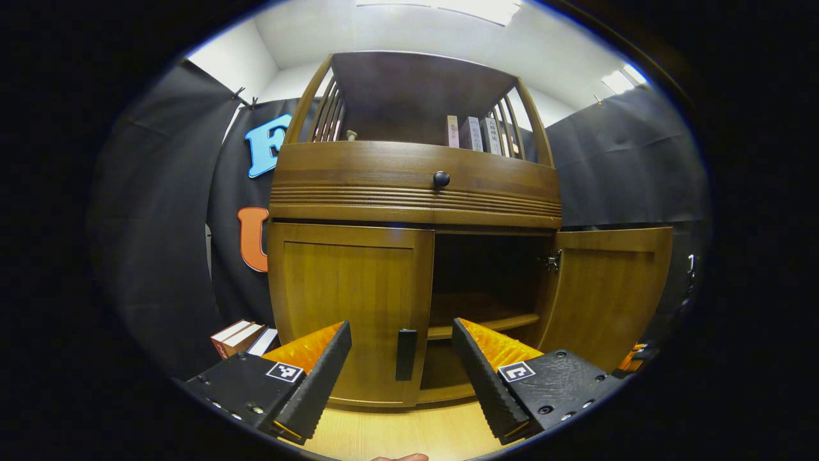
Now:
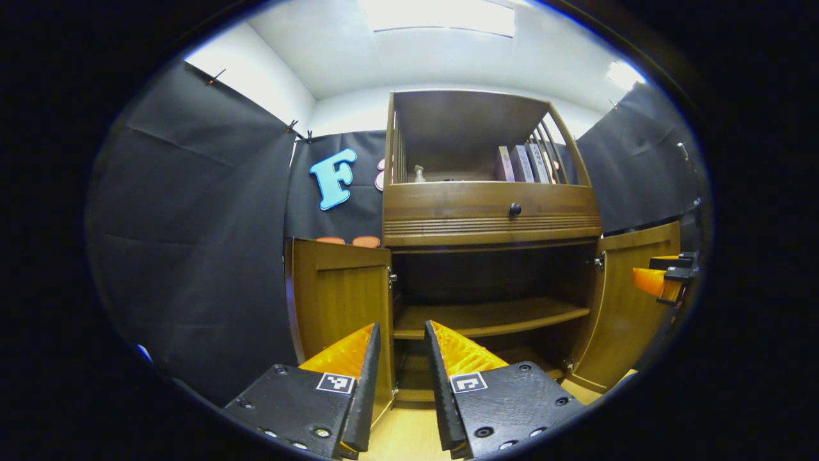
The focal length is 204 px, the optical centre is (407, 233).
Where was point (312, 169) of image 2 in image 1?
[247, 135]
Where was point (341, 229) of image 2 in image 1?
[265, 200]
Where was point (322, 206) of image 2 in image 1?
[251, 174]
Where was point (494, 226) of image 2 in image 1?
[411, 200]
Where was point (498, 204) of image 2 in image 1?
[419, 171]
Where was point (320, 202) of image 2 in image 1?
[249, 169]
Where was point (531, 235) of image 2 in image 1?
[462, 215]
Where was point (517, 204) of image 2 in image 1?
[446, 173]
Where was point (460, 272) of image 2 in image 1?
hidden
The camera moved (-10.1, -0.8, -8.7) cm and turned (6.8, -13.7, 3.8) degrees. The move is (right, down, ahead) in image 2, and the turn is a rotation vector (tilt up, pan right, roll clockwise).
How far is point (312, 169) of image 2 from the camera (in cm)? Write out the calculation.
Match in image 1: (247, 135)
Lens distortion: too large to triangulate
Depth: about 88.4 cm
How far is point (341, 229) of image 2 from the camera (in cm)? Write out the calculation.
Match in image 1: (265, 200)
Lens distortion: too large to triangulate
Depth: about 84.7 cm
